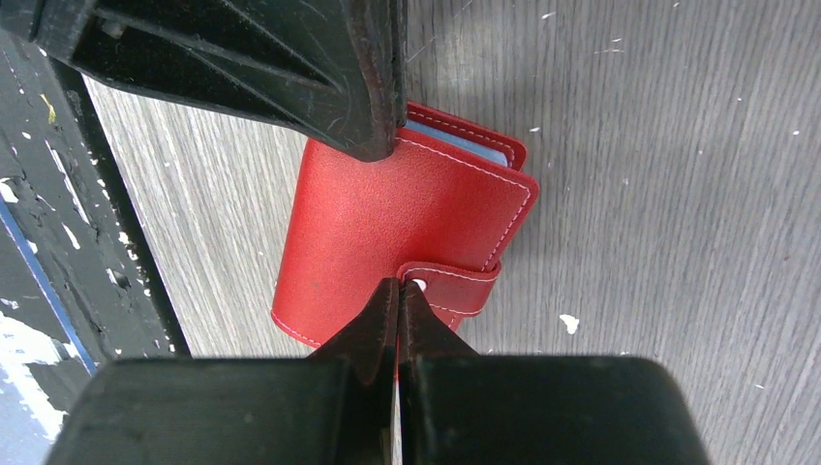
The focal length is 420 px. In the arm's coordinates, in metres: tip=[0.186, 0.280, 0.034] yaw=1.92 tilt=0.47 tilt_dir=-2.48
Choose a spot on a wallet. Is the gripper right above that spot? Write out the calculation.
Wallet: pixel (414, 215)
Where the gripper would land: (407, 255)
Gap right in the picture ≈ 0.006 m
Gap up in the picture ≈ 0.028 m
Picture right, in the arm's axes = (cos(yaw), sin(yaw)) = (cos(1.92), sin(1.92)) = (-0.342, 0.940)
Picture up, in the arm's axes = (-sin(yaw), cos(yaw)) = (-0.940, -0.342)
Move = gap right × picture right + gap up × picture up = 0.006 × (-0.342, 0.940) + 0.028 × (-0.940, -0.342) = (-0.028, -0.004) m
Goal = tip + move = (0.186, 0.280) + (-0.028, -0.004) = (0.158, 0.276) m
Distance to move = √((-0.028)² + (-0.004)²) = 0.028 m
Lined up (within 0.02 m)? 0.028 ≥ 0.02, so no
